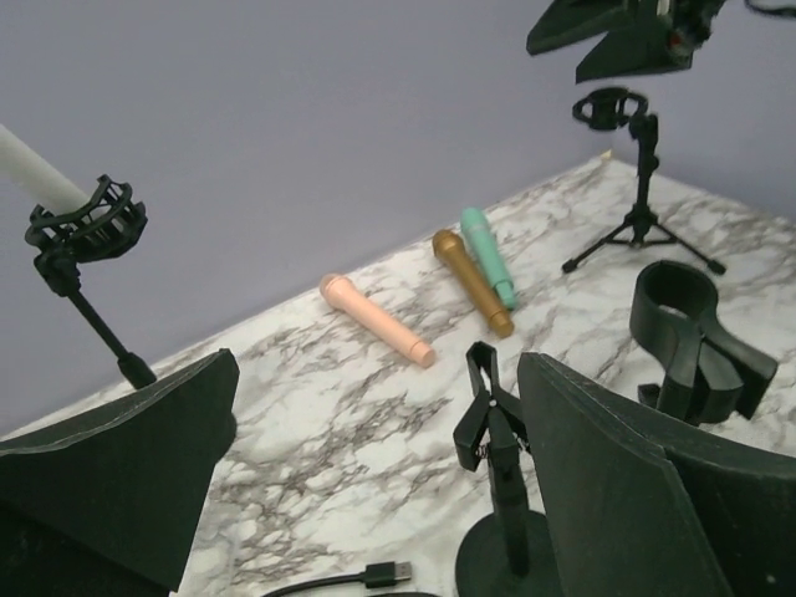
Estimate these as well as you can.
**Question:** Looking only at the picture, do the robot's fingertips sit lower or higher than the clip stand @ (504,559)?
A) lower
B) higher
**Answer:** B)

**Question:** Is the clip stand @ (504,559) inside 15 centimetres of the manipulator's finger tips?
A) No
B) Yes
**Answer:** A)

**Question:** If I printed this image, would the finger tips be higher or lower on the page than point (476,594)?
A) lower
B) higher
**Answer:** B)

